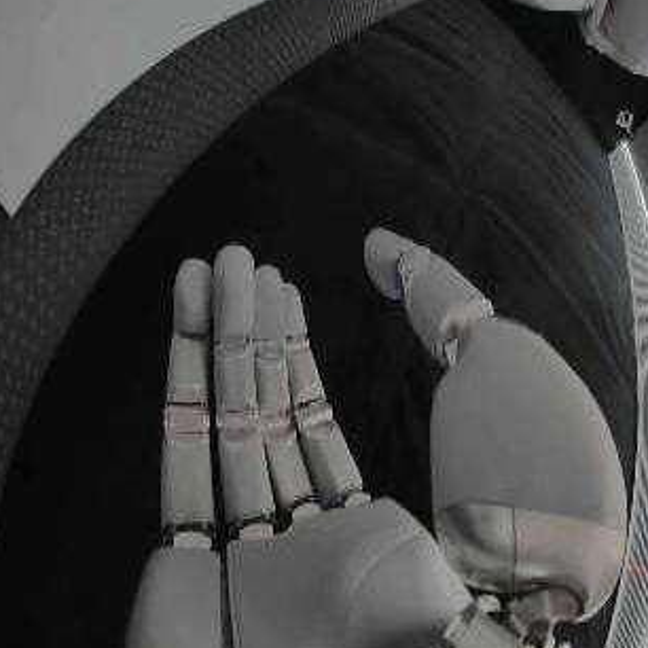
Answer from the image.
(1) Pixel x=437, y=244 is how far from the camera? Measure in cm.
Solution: ~78.6 cm
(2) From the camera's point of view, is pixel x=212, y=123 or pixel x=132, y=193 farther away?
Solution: Pixel x=212, y=123
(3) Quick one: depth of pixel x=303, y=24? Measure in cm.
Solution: ~25.7 cm
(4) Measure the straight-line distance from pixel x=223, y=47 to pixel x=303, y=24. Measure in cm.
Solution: ~12.2 cm
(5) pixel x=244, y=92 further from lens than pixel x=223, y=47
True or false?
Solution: True
